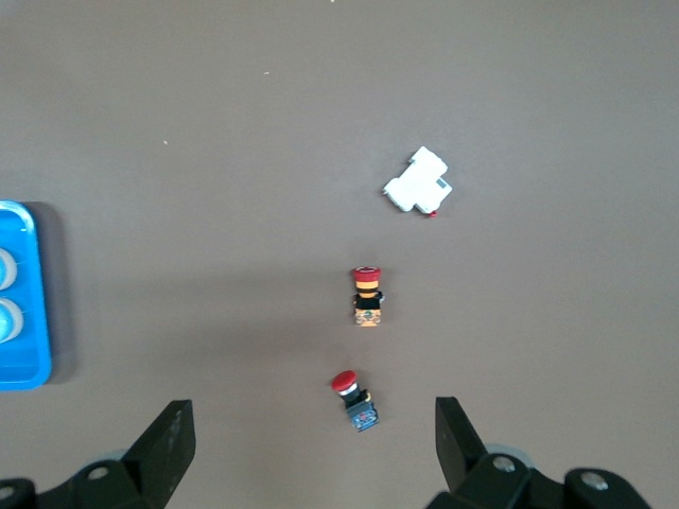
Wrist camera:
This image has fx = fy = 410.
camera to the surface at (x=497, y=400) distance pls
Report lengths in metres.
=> 0.591
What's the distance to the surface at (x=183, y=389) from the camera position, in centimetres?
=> 59.7
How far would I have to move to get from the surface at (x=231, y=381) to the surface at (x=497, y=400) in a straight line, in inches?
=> 15.2
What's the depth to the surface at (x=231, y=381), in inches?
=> 23.4
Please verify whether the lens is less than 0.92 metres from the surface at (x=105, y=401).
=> yes
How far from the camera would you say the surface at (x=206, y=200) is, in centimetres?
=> 56.8
